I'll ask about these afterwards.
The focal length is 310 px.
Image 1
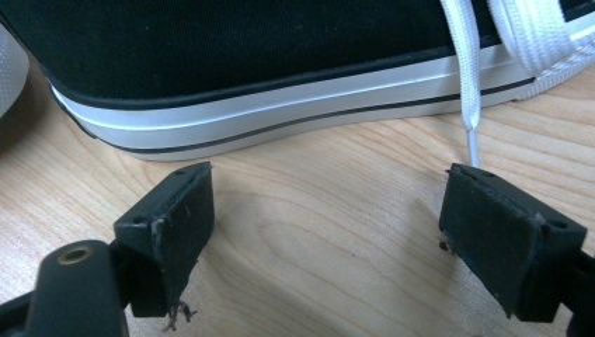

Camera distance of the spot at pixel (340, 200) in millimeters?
135 mm
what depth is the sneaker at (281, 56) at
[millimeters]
107 mm
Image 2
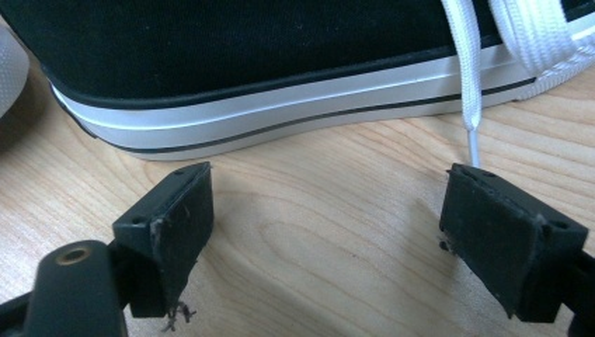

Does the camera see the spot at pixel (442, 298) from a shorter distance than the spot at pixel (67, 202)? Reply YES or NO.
YES
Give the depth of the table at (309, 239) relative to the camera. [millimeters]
128 mm
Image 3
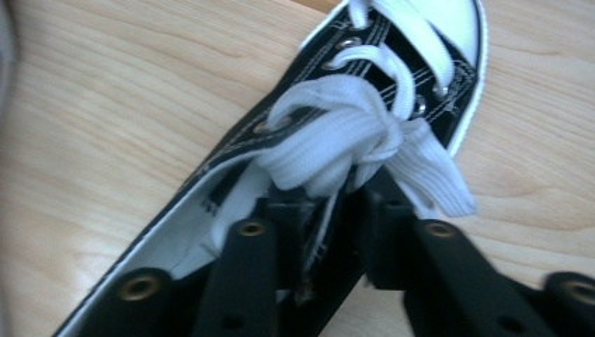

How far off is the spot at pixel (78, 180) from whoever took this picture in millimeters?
149 mm
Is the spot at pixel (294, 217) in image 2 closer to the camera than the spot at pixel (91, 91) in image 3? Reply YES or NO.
YES
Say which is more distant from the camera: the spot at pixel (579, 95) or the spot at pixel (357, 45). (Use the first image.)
the spot at pixel (579, 95)
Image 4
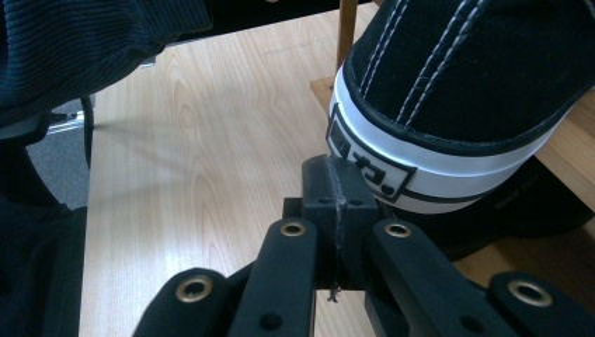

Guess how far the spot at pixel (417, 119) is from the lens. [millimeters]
121 mm
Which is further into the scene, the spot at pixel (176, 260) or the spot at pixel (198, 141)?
the spot at pixel (198, 141)
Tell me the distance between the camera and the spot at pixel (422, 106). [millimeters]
118 mm
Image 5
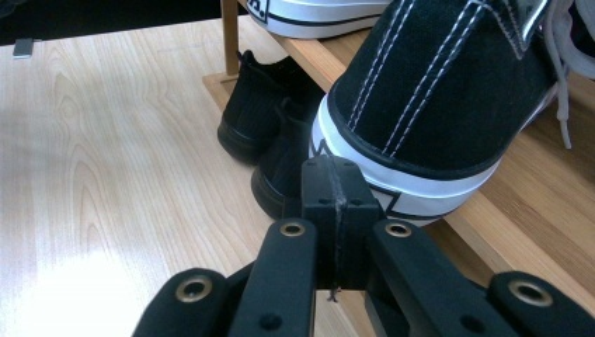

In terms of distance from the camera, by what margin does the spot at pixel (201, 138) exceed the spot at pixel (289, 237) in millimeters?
324 mm
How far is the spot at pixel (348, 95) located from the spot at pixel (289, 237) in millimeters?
94 mm
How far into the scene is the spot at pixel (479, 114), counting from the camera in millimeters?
128 mm
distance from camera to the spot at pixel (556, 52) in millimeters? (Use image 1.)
94 mm
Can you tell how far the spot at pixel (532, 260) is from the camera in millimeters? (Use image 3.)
158 mm
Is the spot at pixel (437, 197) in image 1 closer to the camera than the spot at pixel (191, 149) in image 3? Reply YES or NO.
YES
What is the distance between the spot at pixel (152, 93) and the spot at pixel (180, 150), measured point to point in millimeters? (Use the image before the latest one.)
125 mm
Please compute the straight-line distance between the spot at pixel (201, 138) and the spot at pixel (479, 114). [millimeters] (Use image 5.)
335 mm
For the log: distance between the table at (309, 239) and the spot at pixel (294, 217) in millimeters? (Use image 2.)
12 mm
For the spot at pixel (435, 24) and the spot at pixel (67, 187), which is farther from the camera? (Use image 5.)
the spot at pixel (67, 187)
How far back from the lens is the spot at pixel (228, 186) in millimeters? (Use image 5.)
356 mm
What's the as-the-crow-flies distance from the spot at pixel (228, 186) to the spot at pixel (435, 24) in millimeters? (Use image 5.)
283 mm
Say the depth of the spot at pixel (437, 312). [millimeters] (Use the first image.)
116 mm
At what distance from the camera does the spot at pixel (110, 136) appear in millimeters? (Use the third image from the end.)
157 mm
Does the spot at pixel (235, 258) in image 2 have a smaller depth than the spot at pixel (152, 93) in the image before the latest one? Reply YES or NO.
YES
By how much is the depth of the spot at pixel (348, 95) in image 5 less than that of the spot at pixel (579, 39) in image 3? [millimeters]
63 mm
